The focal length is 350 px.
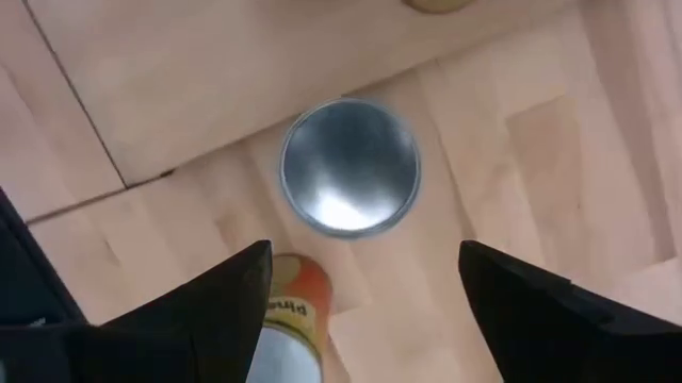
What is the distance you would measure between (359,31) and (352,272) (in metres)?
0.17

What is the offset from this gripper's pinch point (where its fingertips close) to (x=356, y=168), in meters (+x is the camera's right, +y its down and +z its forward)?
(-0.002, -0.030, 0.049)

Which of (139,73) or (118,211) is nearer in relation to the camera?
(139,73)

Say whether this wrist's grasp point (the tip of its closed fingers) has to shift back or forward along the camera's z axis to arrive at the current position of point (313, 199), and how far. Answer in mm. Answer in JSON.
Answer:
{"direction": "forward", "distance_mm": 52}

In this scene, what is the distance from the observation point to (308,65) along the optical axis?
0.675 ft

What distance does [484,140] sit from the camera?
248 mm

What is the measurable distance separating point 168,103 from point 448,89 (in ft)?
0.61

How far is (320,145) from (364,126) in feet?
0.07

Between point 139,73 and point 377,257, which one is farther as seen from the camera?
point 377,257

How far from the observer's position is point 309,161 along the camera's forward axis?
15.8 centimetres

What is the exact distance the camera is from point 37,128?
0.25 m

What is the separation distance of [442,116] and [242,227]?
0.561 ft

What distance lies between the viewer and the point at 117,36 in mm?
206

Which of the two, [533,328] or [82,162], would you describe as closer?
[533,328]

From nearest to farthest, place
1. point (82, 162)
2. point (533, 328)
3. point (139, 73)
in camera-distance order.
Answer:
point (533, 328)
point (139, 73)
point (82, 162)

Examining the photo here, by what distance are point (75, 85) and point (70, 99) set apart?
43mm

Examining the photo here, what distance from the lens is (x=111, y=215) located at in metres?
0.27

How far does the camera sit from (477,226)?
0.862 feet

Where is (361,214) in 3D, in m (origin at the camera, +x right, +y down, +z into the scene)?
(0.011, 0.010, 0.162)

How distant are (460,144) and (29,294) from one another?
1.207ft

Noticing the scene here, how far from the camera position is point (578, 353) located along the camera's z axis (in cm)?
6.1

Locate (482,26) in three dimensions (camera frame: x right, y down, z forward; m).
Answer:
(0.084, -0.097, 0.199)

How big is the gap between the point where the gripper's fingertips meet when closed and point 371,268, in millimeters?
170

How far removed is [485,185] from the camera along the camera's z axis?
0.26 m

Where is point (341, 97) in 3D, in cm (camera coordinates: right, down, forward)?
(0.2, -6.0, 21.3)

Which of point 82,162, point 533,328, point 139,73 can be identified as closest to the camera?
point 533,328

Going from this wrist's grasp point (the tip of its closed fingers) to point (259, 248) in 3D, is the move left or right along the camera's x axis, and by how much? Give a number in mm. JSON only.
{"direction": "left", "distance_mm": 33}
